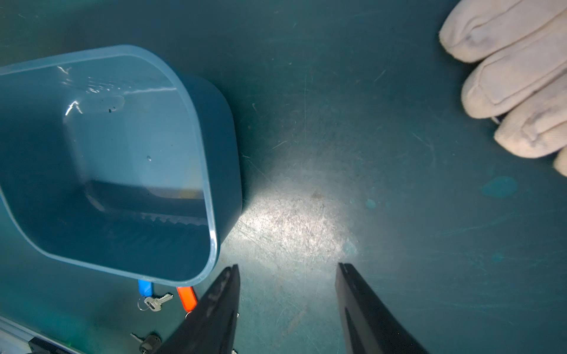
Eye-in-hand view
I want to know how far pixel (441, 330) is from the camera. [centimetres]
18.0
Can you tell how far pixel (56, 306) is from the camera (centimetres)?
36.8
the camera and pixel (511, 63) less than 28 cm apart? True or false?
True.
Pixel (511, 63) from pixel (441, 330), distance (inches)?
8.0
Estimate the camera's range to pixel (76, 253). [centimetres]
19.3
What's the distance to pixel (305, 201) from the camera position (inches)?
7.2
